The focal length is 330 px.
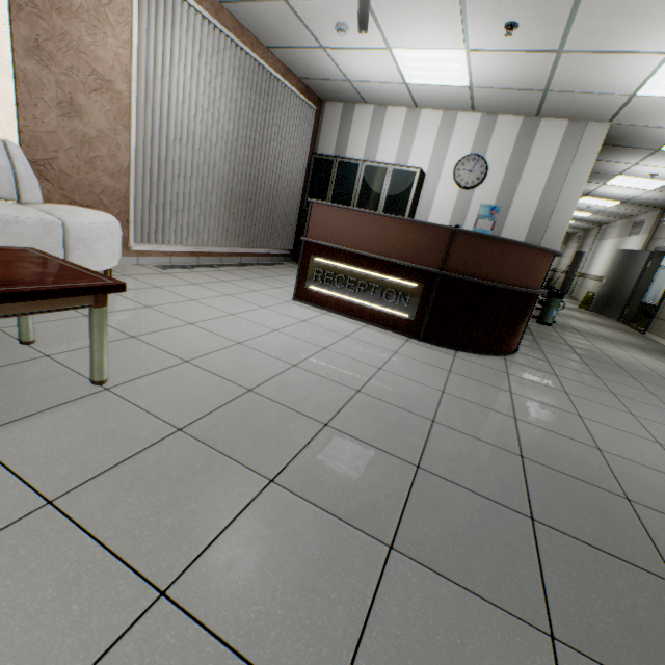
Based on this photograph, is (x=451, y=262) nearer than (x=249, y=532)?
No

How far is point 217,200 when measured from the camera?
502 centimetres

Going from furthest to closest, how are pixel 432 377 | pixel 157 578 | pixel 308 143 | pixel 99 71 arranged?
1. pixel 308 143
2. pixel 99 71
3. pixel 432 377
4. pixel 157 578

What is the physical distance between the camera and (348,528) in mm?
1188

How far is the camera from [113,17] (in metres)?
3.28

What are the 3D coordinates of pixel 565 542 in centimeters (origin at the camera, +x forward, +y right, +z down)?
(133, 94, 84)

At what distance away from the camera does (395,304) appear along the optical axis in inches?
142

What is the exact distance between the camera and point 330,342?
3000 mm

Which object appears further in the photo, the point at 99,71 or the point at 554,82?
the point at 554,82

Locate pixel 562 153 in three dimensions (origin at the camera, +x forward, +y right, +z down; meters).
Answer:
(5.43, 3.76, -2.92)

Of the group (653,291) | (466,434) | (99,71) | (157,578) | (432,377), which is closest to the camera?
(157,578)

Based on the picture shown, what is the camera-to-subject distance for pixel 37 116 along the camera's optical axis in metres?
2.99

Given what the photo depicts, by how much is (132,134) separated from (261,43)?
2.73 meters

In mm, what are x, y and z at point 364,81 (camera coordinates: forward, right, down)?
(5535, 528, -4177)

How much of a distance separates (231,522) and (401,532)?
609 mm

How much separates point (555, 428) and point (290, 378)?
6.05ft

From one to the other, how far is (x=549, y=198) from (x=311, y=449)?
6.20 meters

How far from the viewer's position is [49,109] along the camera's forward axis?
120 inches

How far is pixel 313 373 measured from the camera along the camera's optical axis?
2.32 metres

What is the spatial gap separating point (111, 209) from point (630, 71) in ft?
20.0

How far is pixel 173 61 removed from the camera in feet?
12.6

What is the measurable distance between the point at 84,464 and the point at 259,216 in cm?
540

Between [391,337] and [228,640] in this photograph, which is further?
[391,337]
